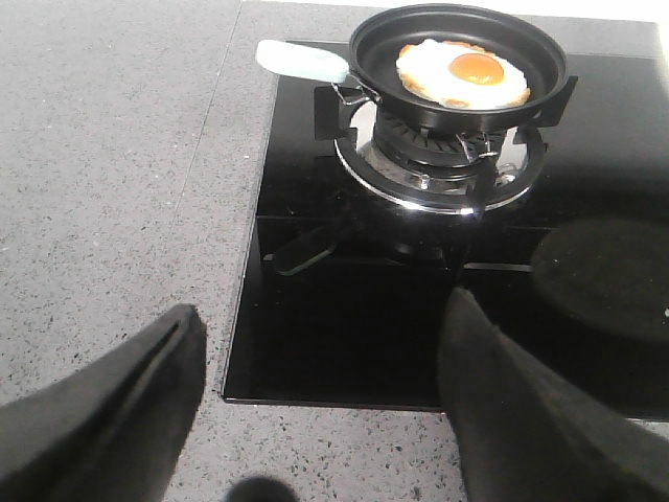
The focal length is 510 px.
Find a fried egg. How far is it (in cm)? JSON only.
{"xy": [463, 73], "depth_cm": 39.5}
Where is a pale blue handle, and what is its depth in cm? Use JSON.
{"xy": [302, 60], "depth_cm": 33.1}
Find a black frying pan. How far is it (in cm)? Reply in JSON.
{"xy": [420, 107], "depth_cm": 34.1}
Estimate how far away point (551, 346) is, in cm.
32.3
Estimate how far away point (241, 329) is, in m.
0.32
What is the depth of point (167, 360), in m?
0.09
